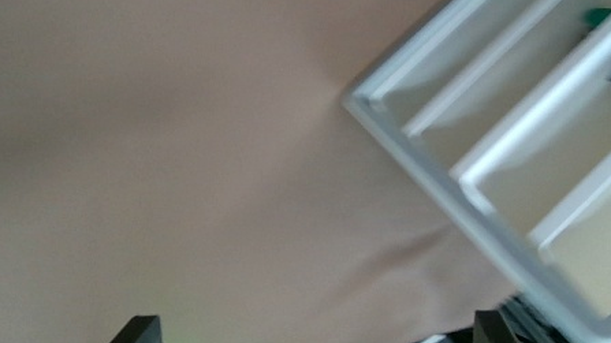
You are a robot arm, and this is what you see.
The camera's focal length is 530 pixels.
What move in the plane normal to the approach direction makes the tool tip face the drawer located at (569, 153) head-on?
Right 6.2 in and up 1.0 in

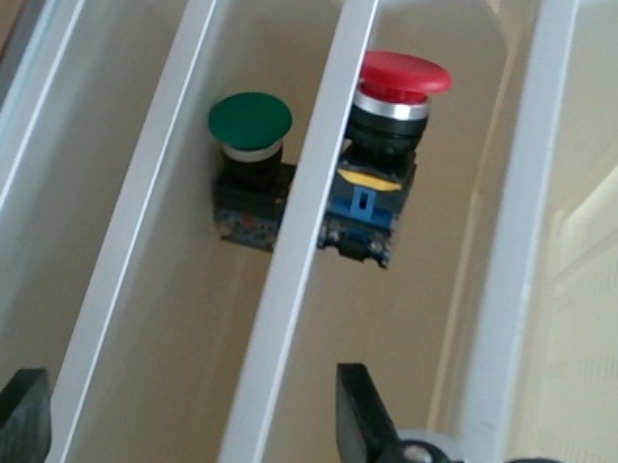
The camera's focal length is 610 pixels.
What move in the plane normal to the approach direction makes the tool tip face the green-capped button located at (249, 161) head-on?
Right 0.7 in and up 2.0 in

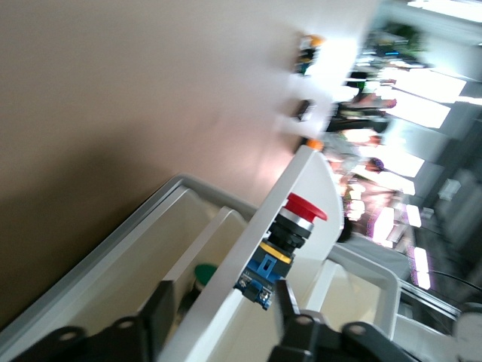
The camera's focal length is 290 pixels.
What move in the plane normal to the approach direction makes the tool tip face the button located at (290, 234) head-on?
Right 1.7 in and up 1.0 in

